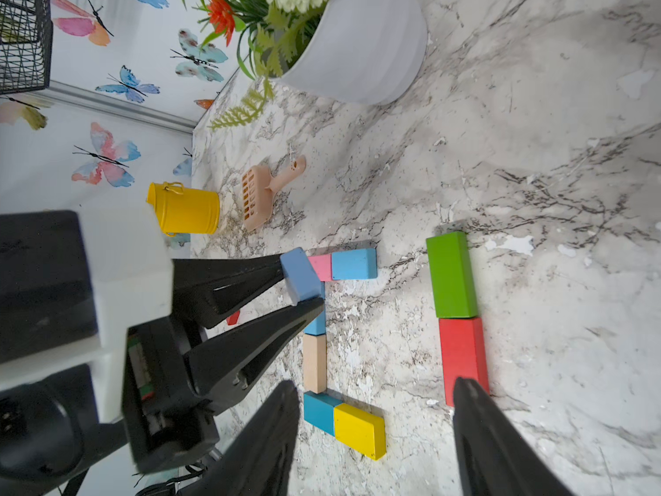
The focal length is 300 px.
Q: To center the gripper on the red wooden brick at (464, 357), go left or right?
A: right
Q: Quick check: fingertips to the red wooden brick at (464, 357), along the approach axis, how far?
A: 92mm
